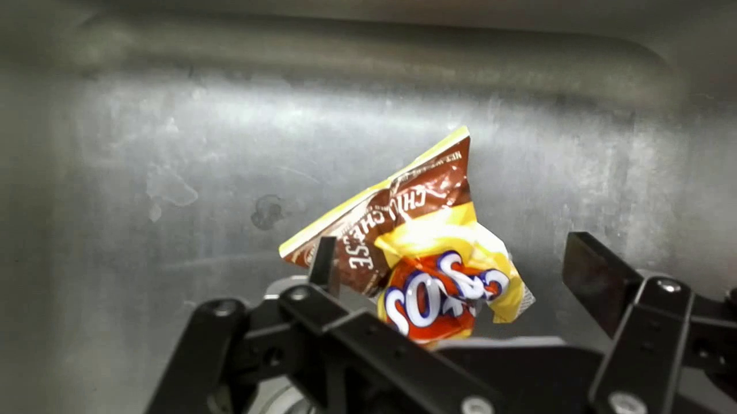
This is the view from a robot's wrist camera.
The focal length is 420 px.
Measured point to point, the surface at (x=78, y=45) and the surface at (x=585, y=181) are 12.1in apart.
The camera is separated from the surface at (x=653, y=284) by 4.7in.
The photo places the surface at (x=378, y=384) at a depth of 3.2in.
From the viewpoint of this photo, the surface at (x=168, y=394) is 3.2in away.
